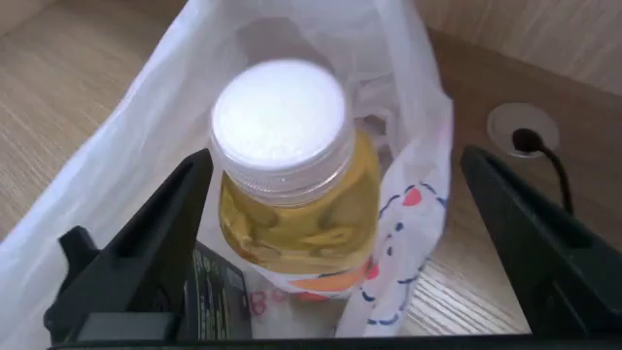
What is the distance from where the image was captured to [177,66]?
0.677ft

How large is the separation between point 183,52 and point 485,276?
0.855 feet

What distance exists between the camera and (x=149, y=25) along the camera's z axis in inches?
16.00

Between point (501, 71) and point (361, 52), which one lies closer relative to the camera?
point (361, 52)

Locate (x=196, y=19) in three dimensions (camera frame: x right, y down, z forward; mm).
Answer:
(-80, -111, 224)

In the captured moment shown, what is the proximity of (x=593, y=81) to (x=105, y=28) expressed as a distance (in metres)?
0.55

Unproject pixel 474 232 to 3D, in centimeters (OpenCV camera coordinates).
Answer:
(12.6, 4.3, 24.4)

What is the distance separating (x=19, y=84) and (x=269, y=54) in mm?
314

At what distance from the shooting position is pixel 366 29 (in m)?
0.23

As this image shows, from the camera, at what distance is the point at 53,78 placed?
36.9 cm

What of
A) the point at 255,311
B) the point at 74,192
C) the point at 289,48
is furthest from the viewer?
the point at 289,48

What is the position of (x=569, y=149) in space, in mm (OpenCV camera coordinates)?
(224, -24, 273)

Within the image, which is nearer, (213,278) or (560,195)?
(213,278)

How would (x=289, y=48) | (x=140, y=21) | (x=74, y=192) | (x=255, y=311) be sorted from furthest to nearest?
1. (x=140, y=21)
2. (x=289, y=48)
3. (x=255, y=311)
4. (x=74, y=192)

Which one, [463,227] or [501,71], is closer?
[463,227]

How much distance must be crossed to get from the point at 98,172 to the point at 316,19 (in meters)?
0.19

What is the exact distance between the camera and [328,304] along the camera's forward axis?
0.22 meters

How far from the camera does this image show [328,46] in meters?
0.27

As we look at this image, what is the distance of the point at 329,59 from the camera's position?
0.916 feet

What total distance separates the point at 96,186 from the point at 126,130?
3.4 centimetres

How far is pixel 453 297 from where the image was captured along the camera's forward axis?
0.728 feet

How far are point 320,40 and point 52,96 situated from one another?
0.31 m

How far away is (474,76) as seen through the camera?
0.33 m
